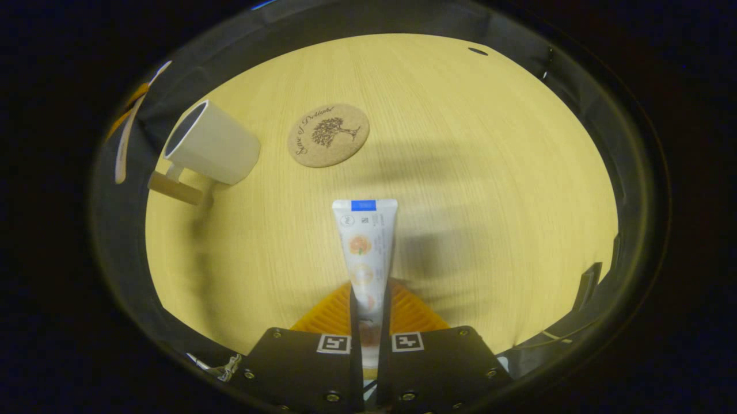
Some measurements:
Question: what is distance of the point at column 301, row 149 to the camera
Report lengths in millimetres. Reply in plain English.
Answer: 173 millimeters, roughly.

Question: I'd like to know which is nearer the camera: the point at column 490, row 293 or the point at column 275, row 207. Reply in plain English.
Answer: That's the point at column 490, row 293.

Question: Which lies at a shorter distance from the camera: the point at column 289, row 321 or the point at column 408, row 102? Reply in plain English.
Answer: I'd say the point at column 289, row 321.

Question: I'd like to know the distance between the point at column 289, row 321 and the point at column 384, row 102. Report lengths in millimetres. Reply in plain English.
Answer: approx 289 millimeters

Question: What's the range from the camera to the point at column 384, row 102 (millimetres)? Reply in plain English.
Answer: The camera is 178 millimeters from the point at column 384, row 102.

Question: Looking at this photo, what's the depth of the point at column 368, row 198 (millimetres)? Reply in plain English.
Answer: Around 158 millimeters.

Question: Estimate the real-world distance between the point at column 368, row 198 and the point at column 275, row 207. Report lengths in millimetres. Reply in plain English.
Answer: Just about 94 millimeters.

